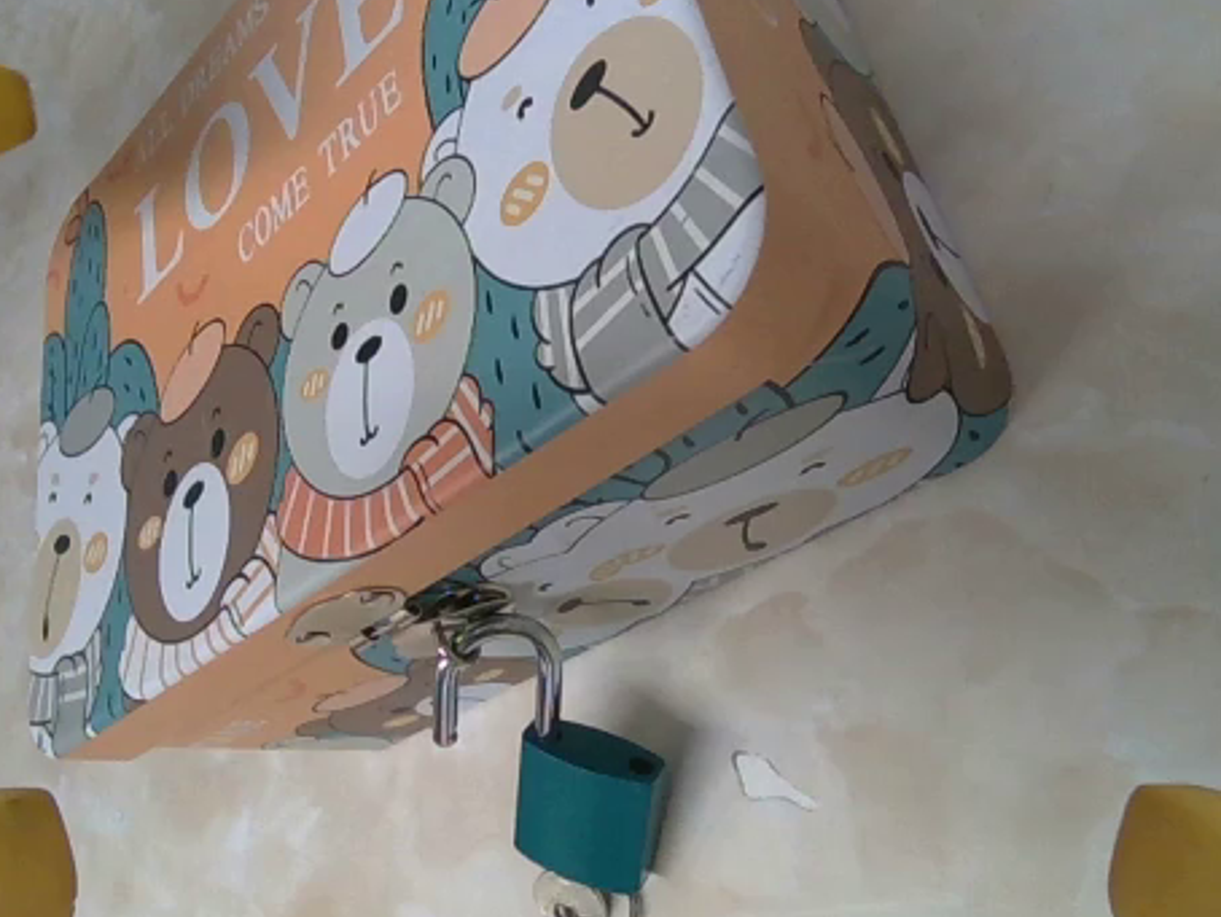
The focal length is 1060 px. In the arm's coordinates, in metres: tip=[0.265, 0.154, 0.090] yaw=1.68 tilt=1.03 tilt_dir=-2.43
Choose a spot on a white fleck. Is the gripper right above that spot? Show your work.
White fleck: at (757, 773)
Spot straight below the gripper: (981, 824)
Gap right in the picture ≈ -0.037 m
Gap up in the picture ≈ 0.008 m
Picture right, in the arm's axes = (cos(yaw), sin(yaw)) = (cos(1.68), sin(1.68)) = (-0.109, 0.994)
Picture up, in the arm's axes = (-sin(yaw), cos(yaw)) = (-0.994, -0.109)
Move = gap right * picture right + gap up * picture up = -0.037 * (-0.109, 0.994) + 0.008 * (-0.994, -0.109) = (-0.004, -0.038) m
Target = tip + move = (0.265, 0.154) + (-0.004, -0.038) = (0.261, 0.116) m
Length of the move = sqrt((-0.004)^2 + (-0.038)^2) = 0.038 m
Lined up (within 0.02 m)? 0.038 >= 0.02, so no
